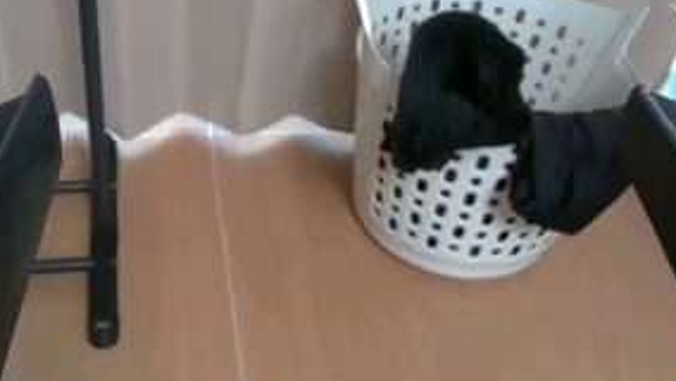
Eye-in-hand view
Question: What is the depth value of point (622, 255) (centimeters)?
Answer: Close to 127.3 centimeters.

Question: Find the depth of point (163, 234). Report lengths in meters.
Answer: Close to 1.157 meters.

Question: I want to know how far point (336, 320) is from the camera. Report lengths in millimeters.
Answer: 1091 millimeters from the camera.

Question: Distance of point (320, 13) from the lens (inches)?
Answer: Looks like 48.2 inches.

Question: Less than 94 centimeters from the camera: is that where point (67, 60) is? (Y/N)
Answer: N

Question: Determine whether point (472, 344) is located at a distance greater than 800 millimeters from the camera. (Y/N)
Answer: Y

